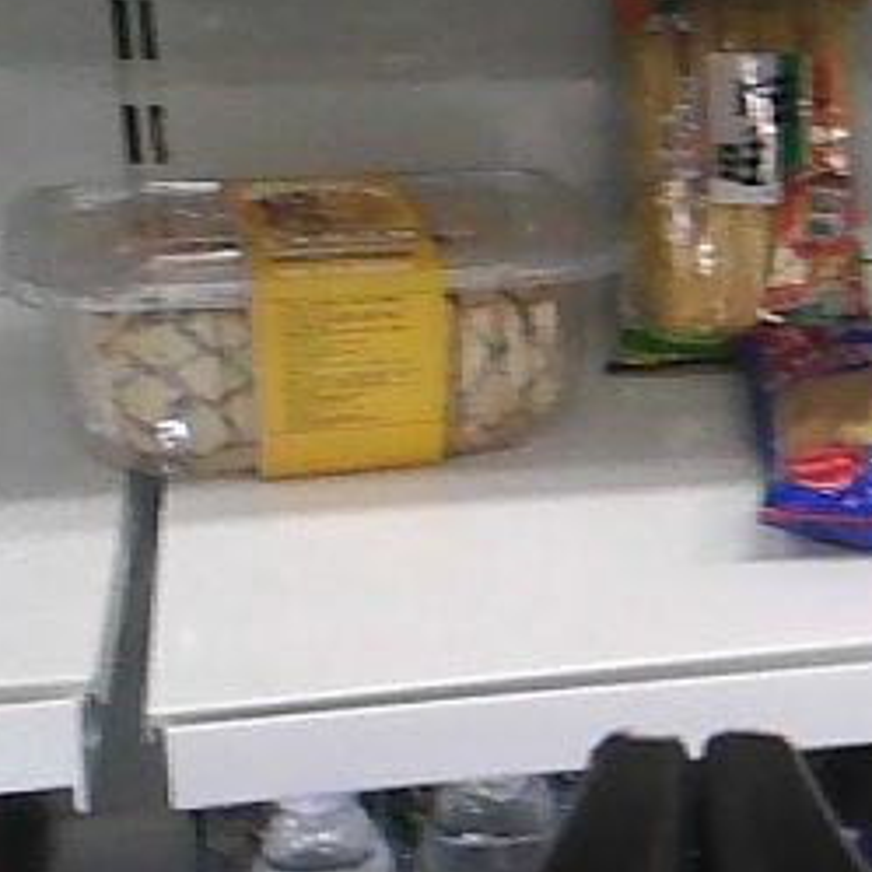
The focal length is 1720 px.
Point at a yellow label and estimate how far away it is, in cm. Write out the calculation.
Location: (344, 274)
Edge pixels: (255, 332), (446, 309)
Span in pixels = sqrt((446 - 255)^2 + (332 - 309)^2) = 192 px
Physical span ≈ 7.1 cm
Depth = focal length * physical span / span in pixels = 1720 * 7.1 / 192 = 63.6 cm
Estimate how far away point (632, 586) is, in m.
0.61
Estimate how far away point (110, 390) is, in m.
0.66
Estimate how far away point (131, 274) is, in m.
0.65
